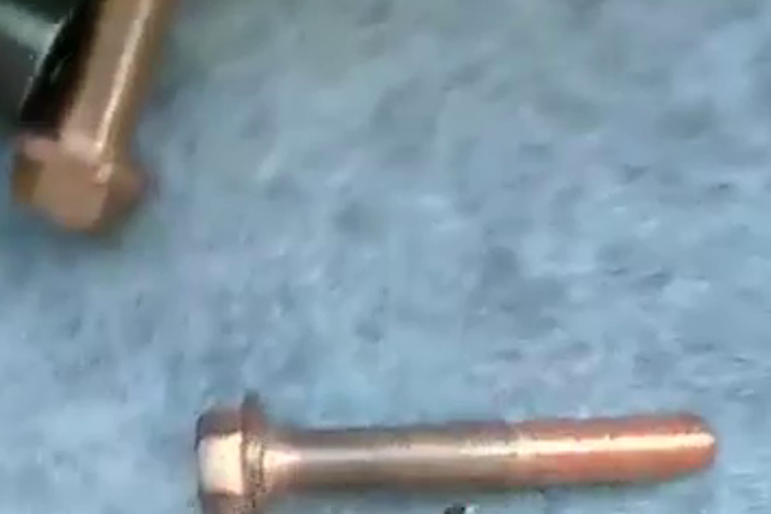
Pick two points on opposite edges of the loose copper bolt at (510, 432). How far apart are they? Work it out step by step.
Actual span ≈ 7.2 cm
Endpoints: (196, 461), (697, 416)
Span in pixels = √((697 - 196)² + (461 - 416)²) = 503 px
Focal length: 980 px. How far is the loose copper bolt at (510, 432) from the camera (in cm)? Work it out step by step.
Distance from the camera = focal length · actual span / span in pixels = 980 · 7.2 / 503 = 14.0 cm
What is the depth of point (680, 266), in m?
0.134
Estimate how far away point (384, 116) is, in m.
0.125
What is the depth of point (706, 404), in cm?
14.2
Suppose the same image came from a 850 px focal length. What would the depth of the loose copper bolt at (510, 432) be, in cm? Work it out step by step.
Distance from the camera = focal length · actual span / span in pixels = 850 · 7.2 / 503 = 12.2 cm
